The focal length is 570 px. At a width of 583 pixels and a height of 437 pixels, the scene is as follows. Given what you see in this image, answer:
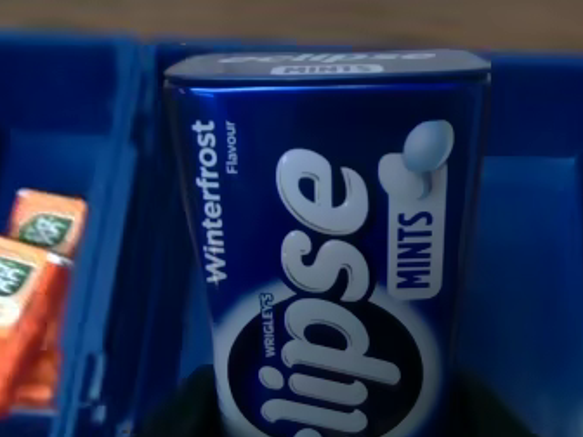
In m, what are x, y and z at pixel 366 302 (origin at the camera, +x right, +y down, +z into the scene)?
(0.010, 0.010, 0.070)

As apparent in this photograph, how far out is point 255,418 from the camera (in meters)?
0.077

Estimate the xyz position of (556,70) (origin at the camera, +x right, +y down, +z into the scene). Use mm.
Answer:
(98, -55, 200)

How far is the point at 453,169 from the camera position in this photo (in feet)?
0.211

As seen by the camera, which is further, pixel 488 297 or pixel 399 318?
pixel 488 297

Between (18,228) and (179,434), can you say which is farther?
(18,228)

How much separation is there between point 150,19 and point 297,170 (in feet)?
0.937

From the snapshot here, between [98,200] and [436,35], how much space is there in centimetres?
20.0

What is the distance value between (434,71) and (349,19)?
10.41 inches

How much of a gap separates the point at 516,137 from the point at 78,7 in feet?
0.813

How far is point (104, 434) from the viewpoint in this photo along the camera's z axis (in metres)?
0.193

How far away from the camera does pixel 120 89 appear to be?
0.692 feet

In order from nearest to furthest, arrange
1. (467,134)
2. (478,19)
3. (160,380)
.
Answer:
(467,134), (160,380), (478,19)

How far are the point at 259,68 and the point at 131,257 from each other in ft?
0.489

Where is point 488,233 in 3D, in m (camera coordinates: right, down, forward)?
(0.094, 0.007, 0.262)

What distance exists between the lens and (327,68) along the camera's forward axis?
0.066 m

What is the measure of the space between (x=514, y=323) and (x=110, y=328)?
16.9 centimetres

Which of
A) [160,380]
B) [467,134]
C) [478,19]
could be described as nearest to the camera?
[467,134]

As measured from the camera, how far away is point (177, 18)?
319 mm

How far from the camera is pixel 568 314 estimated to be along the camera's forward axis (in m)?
0.246

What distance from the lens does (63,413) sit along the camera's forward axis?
178mm

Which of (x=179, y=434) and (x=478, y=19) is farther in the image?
(x=478, y=19)

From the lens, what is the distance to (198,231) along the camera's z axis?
7.1cm
